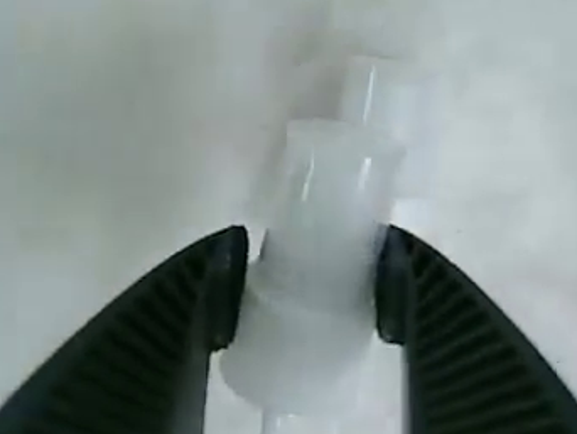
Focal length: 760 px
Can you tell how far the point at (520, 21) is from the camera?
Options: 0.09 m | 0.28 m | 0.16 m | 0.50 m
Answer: 0.16 m
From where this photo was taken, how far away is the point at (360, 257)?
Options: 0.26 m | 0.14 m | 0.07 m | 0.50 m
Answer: 0.14 m
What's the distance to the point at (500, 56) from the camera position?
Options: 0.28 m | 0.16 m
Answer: 0.16 m
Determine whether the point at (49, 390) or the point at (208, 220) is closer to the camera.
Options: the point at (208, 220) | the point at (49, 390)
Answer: the point at (49, 390)
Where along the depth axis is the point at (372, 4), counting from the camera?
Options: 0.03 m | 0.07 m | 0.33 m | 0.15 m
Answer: 0.15 m
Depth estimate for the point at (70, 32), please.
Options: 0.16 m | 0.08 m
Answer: 0.16 m
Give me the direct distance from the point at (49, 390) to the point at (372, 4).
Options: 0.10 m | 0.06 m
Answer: 0.10 m
